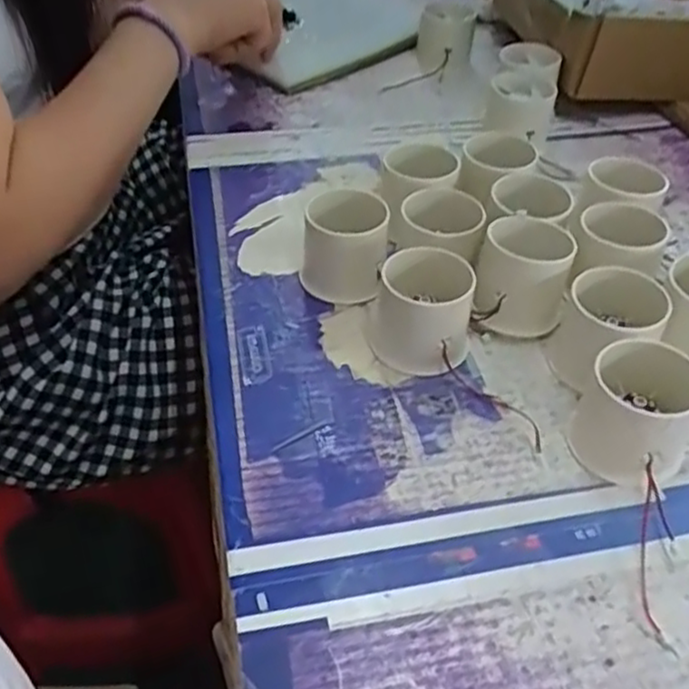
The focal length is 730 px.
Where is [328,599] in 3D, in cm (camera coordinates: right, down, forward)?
(-0.7, 10.9, 31.1)

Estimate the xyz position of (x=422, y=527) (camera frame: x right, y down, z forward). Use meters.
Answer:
(0.036, 0.085, 0.338)

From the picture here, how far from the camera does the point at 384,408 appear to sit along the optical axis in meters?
0.39

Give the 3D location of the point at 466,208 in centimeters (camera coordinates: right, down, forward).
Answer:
(7.9, -8.8, 47.2)

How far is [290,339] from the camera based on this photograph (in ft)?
1.40

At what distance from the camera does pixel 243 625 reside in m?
0.30

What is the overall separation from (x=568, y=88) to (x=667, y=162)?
0.10m

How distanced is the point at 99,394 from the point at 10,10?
0.904 feet

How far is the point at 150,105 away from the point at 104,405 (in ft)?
0.76

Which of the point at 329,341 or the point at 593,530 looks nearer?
the point at 593,530

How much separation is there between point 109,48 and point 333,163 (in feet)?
0.58

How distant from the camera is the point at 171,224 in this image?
692 millimetres

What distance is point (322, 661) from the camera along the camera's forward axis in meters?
0.29

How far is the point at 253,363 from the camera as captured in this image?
409 mm

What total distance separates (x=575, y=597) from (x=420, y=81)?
495 mm

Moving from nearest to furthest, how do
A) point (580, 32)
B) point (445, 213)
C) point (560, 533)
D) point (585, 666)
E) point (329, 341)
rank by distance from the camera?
1. point (585, 666)
2. point (560, 533)
3. point (329, 341)
4. point (445, 213)
5. point (580, 32)

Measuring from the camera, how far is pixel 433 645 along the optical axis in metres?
0.30

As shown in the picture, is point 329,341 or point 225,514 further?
point 329,341

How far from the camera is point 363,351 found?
41.6 centimetres

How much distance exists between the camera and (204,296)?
457 mm

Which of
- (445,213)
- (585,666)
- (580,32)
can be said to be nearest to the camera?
(585,666)

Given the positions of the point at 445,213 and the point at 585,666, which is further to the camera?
the point at 445,213

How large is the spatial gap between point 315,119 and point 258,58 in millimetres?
93
